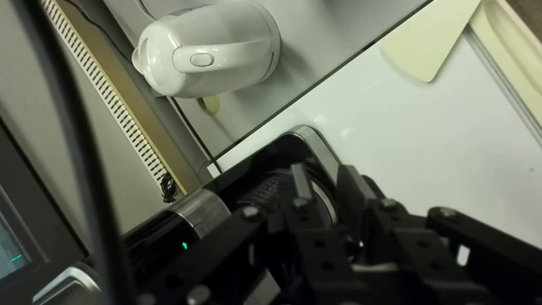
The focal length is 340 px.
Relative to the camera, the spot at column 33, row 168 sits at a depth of 630 mm.
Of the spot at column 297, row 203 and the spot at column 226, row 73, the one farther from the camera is the spot at column 226, row 73.
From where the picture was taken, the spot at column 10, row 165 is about 593 mm away.
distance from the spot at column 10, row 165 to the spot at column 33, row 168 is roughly 40 mm
